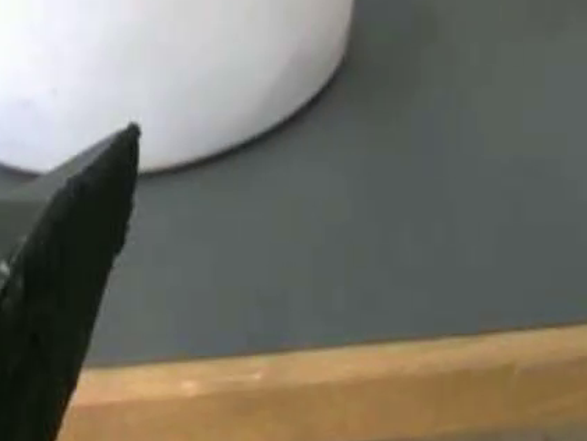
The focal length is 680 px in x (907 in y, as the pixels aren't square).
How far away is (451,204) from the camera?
0.241 metres

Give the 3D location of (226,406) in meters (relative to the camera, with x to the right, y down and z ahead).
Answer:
(-0.019, 0.040, 0.199)

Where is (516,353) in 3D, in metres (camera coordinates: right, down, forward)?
(0.066, 0.029, 0.199)

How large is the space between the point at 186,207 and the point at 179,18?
5.5 centimetres

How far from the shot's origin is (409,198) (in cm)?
24.3

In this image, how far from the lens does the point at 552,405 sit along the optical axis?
0.207 metres

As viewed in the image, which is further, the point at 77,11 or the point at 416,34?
the point at 416,34

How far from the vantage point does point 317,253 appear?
0.228 m

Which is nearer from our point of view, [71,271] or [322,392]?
[71,271]

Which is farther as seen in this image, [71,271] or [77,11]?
[77,11]

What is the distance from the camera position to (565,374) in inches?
7.91

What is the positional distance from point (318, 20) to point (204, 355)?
106 millimetres

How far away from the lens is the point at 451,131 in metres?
0.269

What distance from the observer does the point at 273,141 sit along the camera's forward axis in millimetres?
269

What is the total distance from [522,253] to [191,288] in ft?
0.356

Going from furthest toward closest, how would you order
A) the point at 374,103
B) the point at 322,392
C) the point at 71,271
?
the point at 374,103 > the point at 322,392 > the point at 71,271

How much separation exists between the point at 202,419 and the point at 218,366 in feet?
0.040

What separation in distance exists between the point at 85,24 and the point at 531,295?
0.497 ft

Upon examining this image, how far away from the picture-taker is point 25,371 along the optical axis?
93 millimetres

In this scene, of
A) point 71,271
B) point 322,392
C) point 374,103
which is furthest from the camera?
point 374,103

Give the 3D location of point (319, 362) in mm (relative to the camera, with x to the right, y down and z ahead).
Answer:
(8, 31, 200)

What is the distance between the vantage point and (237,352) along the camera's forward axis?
0.665ft

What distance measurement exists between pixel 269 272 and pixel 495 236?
7.7 cm
